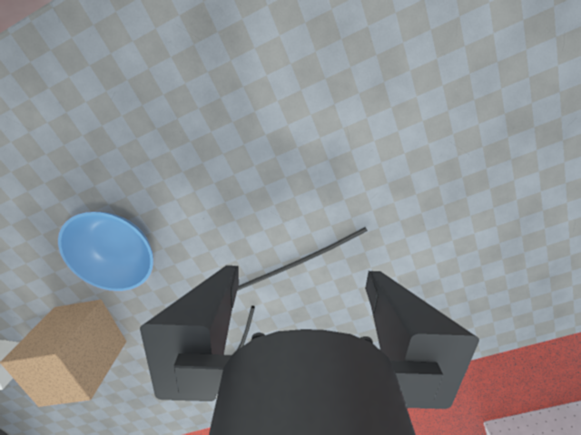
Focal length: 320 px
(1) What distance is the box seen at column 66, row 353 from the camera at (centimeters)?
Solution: 34.3 cm
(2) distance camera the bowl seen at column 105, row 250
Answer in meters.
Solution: 0.370 m
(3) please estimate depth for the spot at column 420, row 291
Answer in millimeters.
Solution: 392 mm
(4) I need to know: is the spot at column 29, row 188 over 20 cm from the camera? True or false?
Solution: true
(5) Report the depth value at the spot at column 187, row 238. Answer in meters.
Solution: 0.366 m
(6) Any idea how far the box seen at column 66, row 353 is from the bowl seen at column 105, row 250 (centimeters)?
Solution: 11.5 cm
